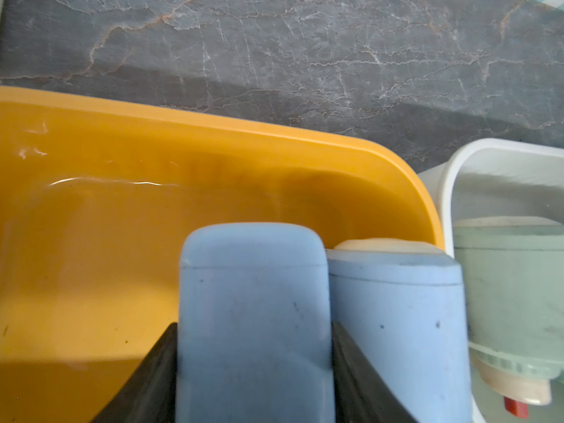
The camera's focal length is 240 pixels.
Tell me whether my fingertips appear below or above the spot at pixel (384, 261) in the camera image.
Below.

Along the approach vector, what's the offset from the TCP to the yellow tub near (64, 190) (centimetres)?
Around 6.6 centimetres.

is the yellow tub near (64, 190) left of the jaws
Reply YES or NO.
YES.

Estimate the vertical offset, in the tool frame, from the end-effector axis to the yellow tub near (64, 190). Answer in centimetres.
Up: 3.3 centimetres.

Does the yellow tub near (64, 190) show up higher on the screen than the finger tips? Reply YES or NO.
YES.

